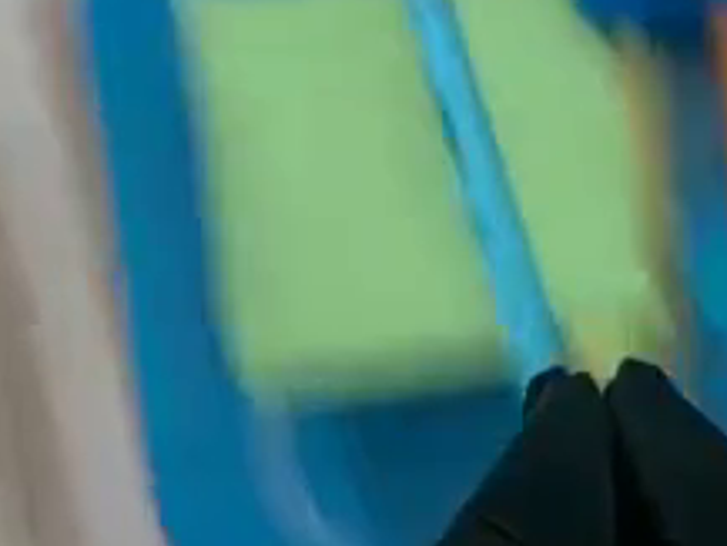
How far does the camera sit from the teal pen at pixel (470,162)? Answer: Approximately 18.7 centimetres
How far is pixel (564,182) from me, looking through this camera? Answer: Approximately 18.3 centimetres
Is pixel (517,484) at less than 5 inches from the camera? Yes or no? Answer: Yes
